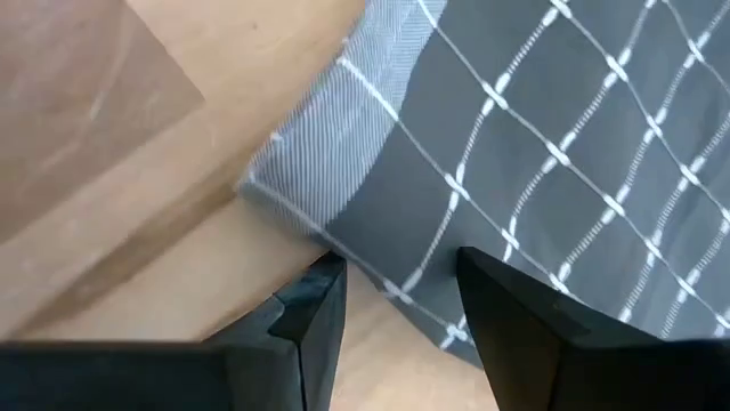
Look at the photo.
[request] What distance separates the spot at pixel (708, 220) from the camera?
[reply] About 15.4 centimetres
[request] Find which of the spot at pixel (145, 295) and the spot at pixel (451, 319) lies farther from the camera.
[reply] The spot at pixel (451, 319)
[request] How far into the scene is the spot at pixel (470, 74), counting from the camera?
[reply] About 11.1 centimetres
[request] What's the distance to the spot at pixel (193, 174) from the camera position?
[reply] About 9.5 centimetres
